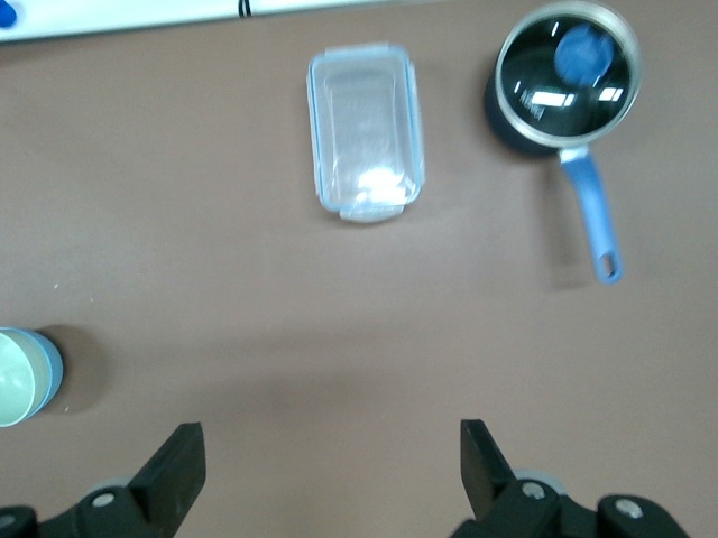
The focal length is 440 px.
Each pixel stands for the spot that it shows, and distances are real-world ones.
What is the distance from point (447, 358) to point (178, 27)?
63.0 cm

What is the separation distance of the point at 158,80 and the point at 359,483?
671 mm

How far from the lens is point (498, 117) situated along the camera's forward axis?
0.577m

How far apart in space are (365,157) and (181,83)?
0.300 m

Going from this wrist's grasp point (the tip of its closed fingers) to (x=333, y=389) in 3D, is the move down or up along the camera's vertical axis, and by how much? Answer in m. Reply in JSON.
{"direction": "down", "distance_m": 0.115}

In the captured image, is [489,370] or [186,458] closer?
[186,458]

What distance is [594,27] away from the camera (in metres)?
0.549

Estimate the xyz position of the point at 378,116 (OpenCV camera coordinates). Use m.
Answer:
(0.024, -0.218, 0.609)

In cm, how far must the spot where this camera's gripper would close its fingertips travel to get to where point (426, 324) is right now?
48.0

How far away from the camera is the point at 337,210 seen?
60.1cm

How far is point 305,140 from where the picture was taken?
63.4 centimetres

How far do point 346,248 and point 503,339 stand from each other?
0.862ft

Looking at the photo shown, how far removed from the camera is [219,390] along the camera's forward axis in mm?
647

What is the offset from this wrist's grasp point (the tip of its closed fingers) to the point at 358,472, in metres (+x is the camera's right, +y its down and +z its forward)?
(0.006, 0.239, 0.476)

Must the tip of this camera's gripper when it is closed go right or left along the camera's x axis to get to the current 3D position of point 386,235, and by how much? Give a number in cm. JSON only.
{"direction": "right", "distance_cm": 4.6}

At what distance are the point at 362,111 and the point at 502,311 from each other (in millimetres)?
347

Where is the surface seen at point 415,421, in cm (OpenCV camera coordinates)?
(7.9, 22.2, 63.5)

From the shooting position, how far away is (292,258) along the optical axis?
2.091ft

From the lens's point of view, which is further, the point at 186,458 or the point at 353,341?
the point at 353,341

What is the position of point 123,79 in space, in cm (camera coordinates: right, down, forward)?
(-35.7, -28.8, 64.4)

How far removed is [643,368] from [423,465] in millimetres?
346

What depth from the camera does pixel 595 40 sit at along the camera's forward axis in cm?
54.7

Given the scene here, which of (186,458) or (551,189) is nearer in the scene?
(186,458)

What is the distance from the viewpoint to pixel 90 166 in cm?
64.9

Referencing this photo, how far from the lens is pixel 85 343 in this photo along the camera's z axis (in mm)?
656
